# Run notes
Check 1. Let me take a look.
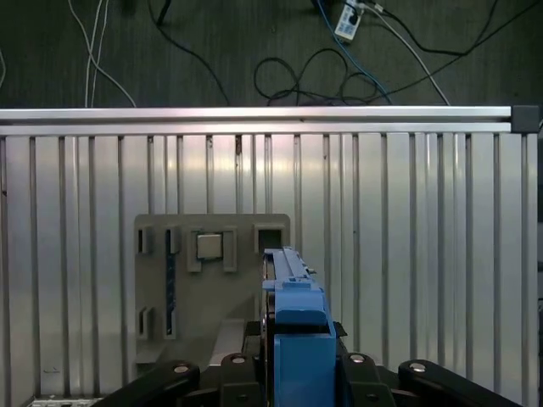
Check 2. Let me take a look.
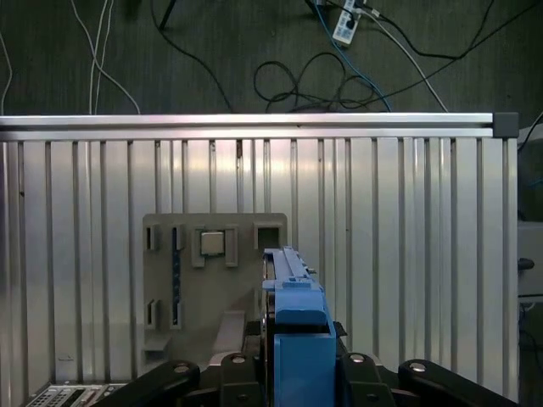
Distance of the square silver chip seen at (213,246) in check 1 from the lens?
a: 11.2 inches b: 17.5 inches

b

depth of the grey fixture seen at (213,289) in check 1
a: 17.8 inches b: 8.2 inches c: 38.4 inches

a

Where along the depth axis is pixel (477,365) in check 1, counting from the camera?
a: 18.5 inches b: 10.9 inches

a

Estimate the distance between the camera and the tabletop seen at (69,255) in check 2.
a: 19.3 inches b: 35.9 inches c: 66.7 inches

a

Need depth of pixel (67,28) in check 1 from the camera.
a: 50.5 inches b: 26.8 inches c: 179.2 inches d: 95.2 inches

a

